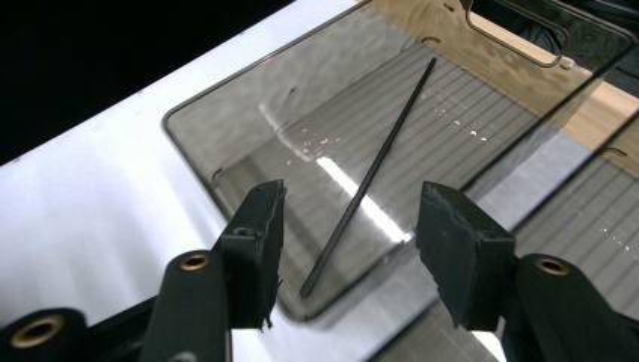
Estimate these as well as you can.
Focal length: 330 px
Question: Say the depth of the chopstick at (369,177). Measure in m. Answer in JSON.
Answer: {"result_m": 0.255}

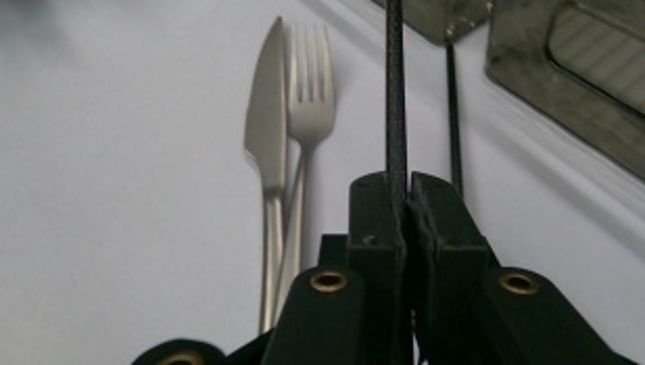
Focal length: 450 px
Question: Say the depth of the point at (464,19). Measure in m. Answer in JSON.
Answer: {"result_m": 0.233}

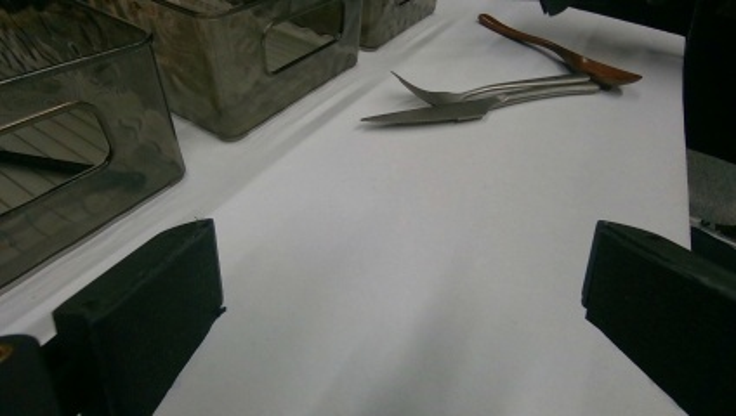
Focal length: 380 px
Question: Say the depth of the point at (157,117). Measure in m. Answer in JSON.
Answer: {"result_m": 0.181}

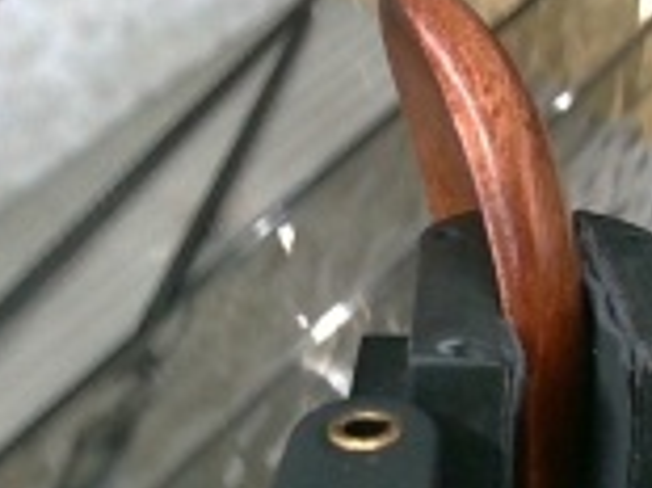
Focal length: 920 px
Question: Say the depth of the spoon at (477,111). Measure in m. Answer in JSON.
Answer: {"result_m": 0.091}

